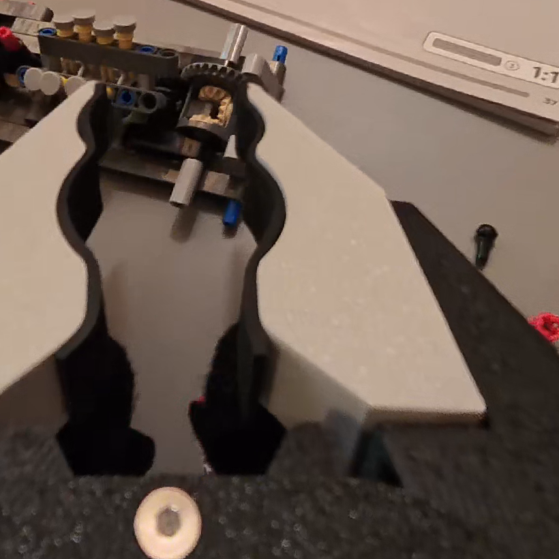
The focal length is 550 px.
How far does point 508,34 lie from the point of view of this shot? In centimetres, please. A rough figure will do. The camera is 20 cm from point 508,34.
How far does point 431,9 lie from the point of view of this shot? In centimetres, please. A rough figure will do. The camera is 21 cm from point 431,9.
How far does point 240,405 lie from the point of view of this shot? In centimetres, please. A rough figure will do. The camera is 17 cm from point 240,405.
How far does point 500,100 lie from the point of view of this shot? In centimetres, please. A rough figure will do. The camera is 19 cm from point 500,100.
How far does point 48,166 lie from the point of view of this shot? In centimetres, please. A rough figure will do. The camera is 9 cm from point 48,166.
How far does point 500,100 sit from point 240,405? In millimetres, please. About 132 mm apart.
